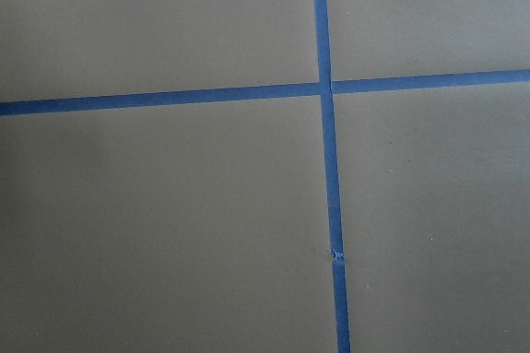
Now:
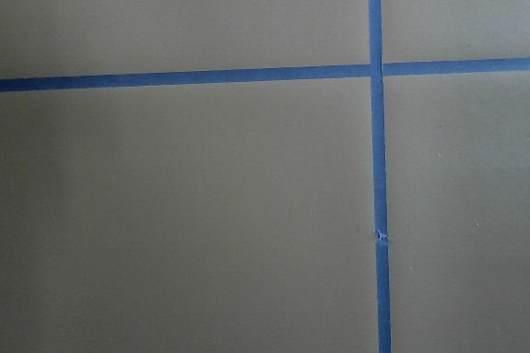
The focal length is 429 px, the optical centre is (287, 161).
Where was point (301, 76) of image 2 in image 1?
[250, 95]
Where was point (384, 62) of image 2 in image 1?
[333, 80]
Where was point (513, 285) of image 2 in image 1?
[470, 298]
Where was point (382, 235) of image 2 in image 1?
[337, 254]
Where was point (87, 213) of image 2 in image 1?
[29, 245]
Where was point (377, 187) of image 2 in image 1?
[331, 206]
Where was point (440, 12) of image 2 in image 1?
[386, 29]
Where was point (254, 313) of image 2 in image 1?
[211, 341]
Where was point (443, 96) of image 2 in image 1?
[393, 112]
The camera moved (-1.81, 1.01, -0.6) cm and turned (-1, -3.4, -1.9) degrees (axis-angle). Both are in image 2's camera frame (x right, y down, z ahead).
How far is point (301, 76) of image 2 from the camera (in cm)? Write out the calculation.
In image 1: (250, 95)
Lens distortion: small
Corrected for the turn = (250, 95) rotated by (1, 3.4, 1.9) degrees = (278, 87)
Disparity in x = 278 - 301 = -23 px
Pixels from centre = 278 - 287 = -9 px
Depth = (focal length · move right - pixels from centre · move ahead) / disparity = (429 · (-1.81) - (-9) · (-0.6)) / (-23) = (-776.49 - 5.4) / (-23) = -781.89 / (-23) = 34.0 cm
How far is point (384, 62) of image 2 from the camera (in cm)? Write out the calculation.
In image 1: (333, 80)
Lens distortion: small
Corrected for the turn = (333, 80) rotated by (1, 3.4, 1.9) degrees = (362, 74)
Disparity in x = 362 - 384 = -22 px
Pixels from centre = 362 - 287 = 75 px
Depth = (focal length · move right - pixels from centre · move ahead) / disparity = (429 · (-1.81) - 75 · (-0.6)) / (-22) = (-776.49 - (-45)) / (-22) = -731.49 / (-22) = 33.2 cm
